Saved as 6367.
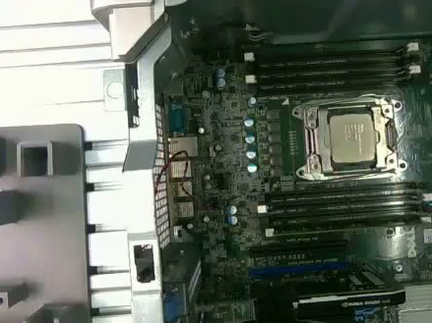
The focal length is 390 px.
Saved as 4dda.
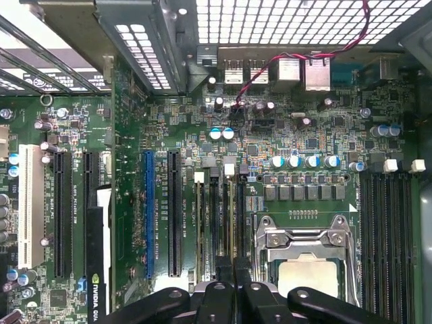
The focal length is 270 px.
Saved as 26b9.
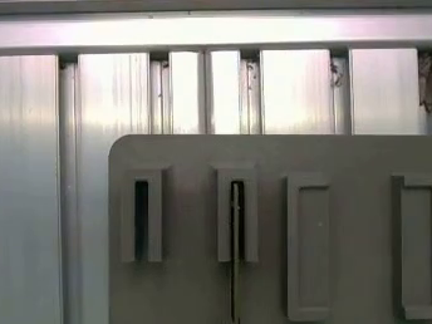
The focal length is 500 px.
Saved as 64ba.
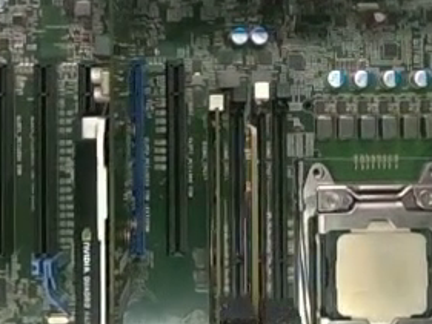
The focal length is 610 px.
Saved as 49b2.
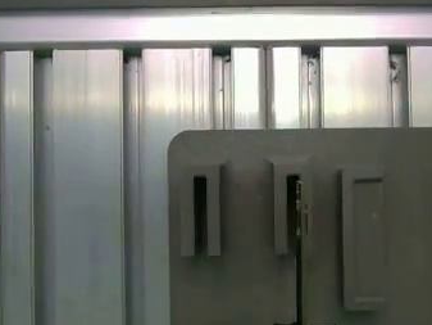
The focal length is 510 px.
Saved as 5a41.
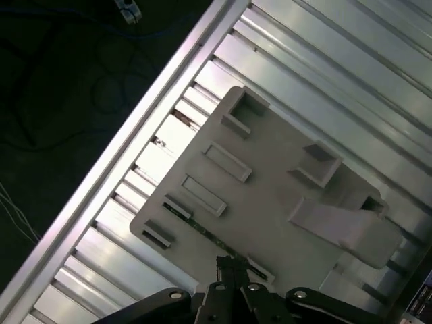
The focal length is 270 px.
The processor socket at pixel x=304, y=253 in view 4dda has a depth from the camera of 19.4 cm.
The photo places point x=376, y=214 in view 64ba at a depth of 29.1 cm.
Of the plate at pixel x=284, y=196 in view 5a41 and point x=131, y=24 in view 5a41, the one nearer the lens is the plate at pixel x=284, y=196 in view 5a41.
